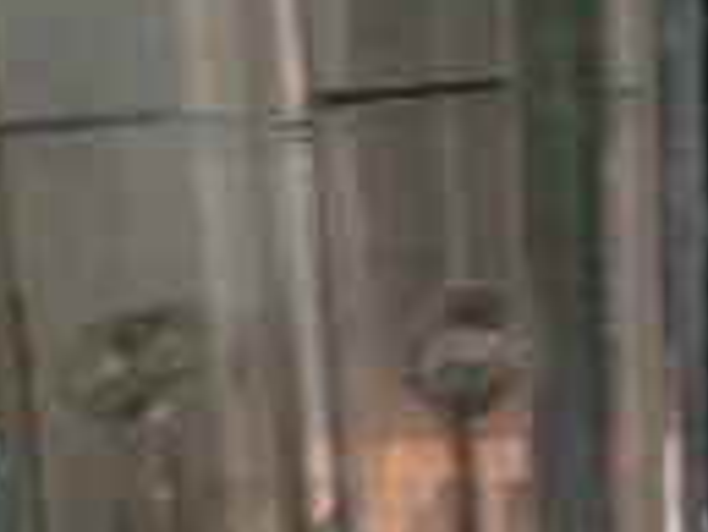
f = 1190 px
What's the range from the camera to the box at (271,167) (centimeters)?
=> 11.6
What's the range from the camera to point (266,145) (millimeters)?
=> 116
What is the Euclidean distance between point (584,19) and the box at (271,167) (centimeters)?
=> 3.2
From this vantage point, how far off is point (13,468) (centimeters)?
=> 12.1
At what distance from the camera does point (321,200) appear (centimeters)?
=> 11.5
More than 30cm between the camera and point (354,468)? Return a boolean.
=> False
